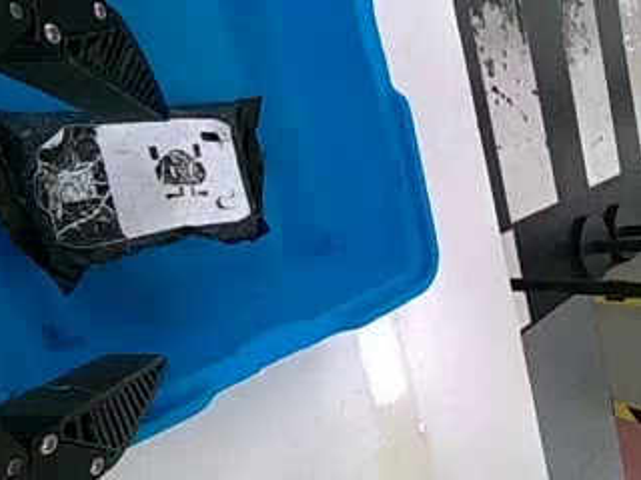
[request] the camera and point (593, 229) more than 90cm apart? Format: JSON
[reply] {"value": true}
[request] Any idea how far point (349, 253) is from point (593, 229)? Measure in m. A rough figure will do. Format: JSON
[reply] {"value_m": 2.25}
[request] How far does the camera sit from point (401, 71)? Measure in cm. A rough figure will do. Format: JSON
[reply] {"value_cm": 36}
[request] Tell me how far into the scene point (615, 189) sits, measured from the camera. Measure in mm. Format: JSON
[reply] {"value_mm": 2348}
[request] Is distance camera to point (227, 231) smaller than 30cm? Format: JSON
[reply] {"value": true}
